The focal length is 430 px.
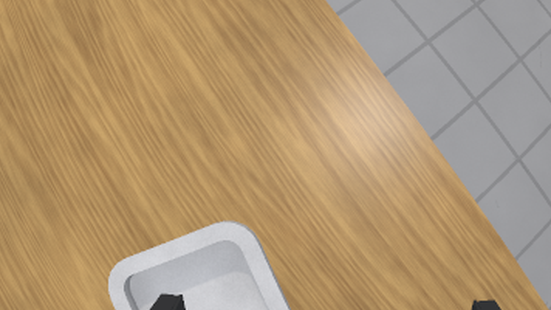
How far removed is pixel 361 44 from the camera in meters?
0.195

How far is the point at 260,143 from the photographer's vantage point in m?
0.191

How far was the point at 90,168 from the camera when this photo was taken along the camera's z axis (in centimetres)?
19.2

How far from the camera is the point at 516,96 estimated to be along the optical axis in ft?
0.629

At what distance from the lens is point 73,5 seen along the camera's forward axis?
0.199 meters

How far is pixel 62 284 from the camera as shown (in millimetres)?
187

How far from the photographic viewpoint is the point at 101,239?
18.8cm

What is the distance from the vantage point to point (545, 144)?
0.621ft
